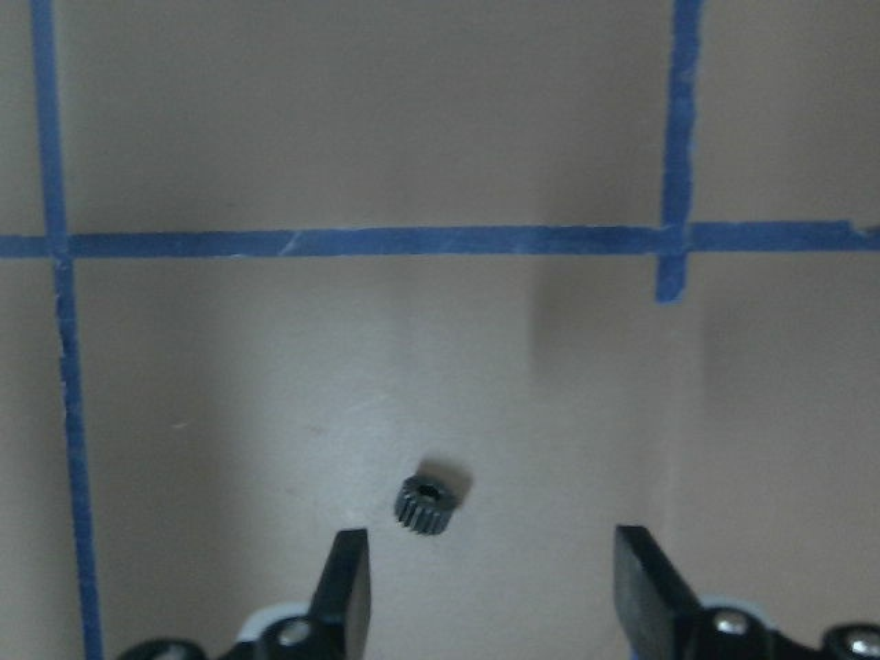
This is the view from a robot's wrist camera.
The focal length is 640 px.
Which side of the fingers is the small dark bearing gear at pixel (426, 505) on, and how far over? Answer in a sentence. -> Seen from the wrist camera, the small dark bearing gear at pixel (426, 505) is offset from the fingertips by 1.8cm to the left.
How far does the hand need to go straight ahead to be even with the small dark bearing gear at pixel (426, 505)? Answer in a sentence. -> Ignoring sideways offset, the small dark bearing gear at pixel (426, 505) is ahead of the fingertips along the gripper's pointing direction by 8.1cm.
